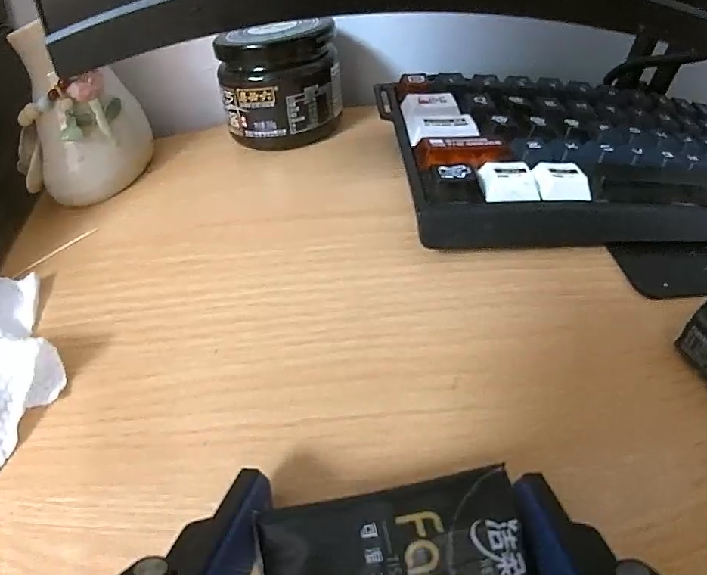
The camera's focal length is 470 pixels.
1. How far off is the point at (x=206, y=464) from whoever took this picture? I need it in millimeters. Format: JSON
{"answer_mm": 129}
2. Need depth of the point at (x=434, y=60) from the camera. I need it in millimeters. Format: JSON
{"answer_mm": 267}
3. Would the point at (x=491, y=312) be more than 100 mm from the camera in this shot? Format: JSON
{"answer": true}
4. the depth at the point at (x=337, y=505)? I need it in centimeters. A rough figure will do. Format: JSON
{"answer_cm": 10}
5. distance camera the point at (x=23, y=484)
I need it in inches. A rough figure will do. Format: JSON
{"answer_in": 5}
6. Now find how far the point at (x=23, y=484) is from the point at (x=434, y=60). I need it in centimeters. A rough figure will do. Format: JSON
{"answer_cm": 30}
